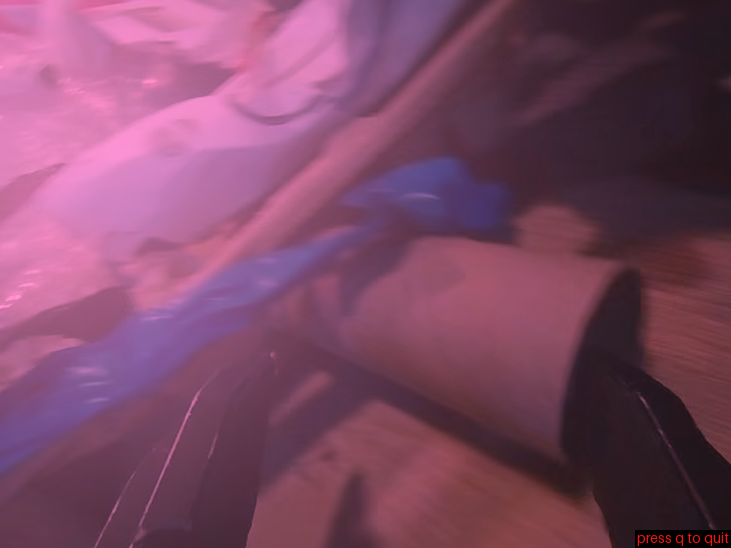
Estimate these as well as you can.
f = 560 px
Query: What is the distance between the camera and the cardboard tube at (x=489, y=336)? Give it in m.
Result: about 0.107m
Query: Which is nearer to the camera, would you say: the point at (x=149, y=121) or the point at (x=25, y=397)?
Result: the point at (x=25, y=397)
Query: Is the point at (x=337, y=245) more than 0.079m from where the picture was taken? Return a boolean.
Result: true
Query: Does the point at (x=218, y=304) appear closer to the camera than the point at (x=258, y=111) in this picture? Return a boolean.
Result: true
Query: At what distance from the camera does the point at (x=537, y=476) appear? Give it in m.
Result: about 0.117m
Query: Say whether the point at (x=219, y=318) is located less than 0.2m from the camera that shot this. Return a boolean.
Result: true
